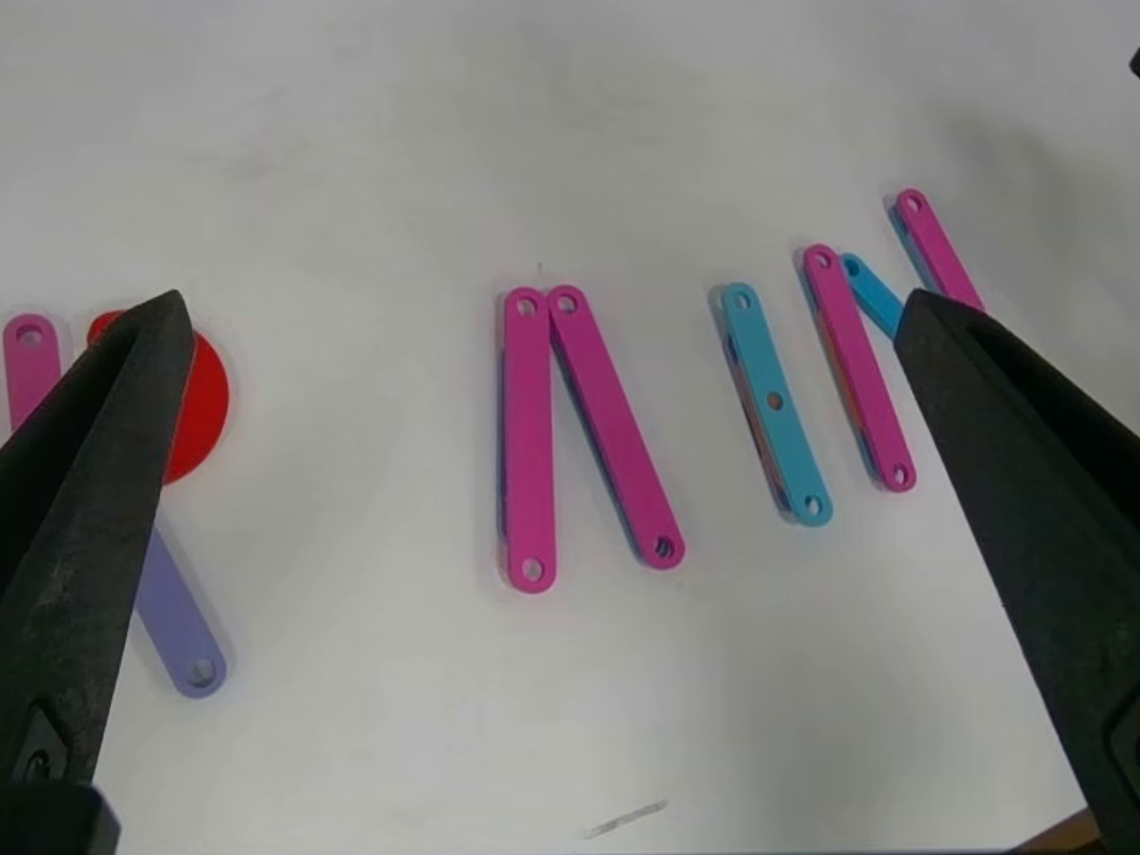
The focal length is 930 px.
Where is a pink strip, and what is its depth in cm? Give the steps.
Location: (845, 339)
Edges: (812, 245), (900, 491)
Size in the image = sqrt((900 - 812)^2 + (491 - 245)^2) = 261 px
Physical size ≈ 12.9 cm
Depth = focal length * physical size / size in the image = 930 * 12.9 / 261 = 46.0 cm
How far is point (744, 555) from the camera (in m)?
0.41
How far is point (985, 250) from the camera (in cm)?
52.4
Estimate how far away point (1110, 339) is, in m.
0.53
